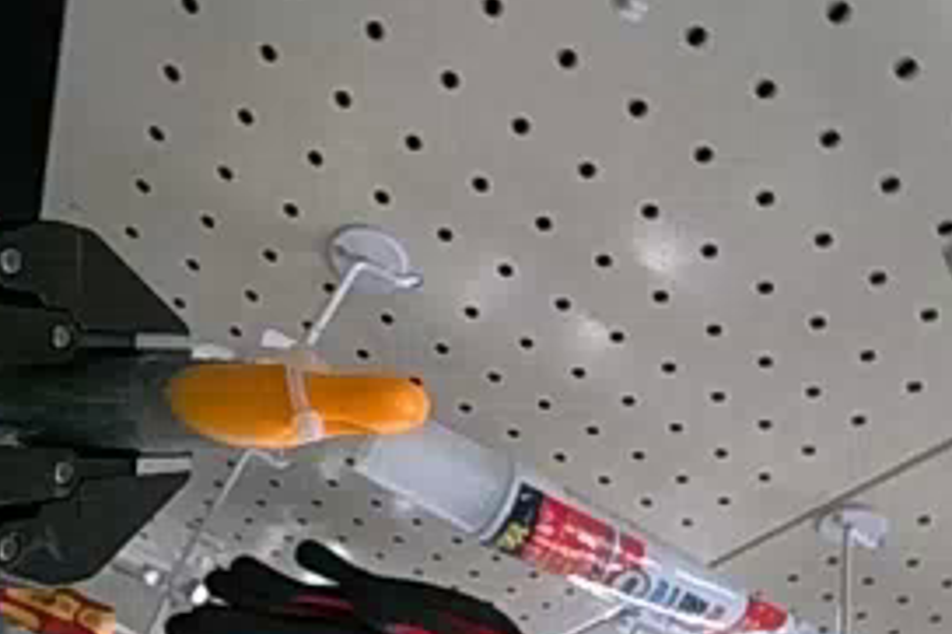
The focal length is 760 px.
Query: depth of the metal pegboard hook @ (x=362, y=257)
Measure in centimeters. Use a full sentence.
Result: The distance from the camera to the metal pegboard hook @ (x=362, y=257) is 32cm.
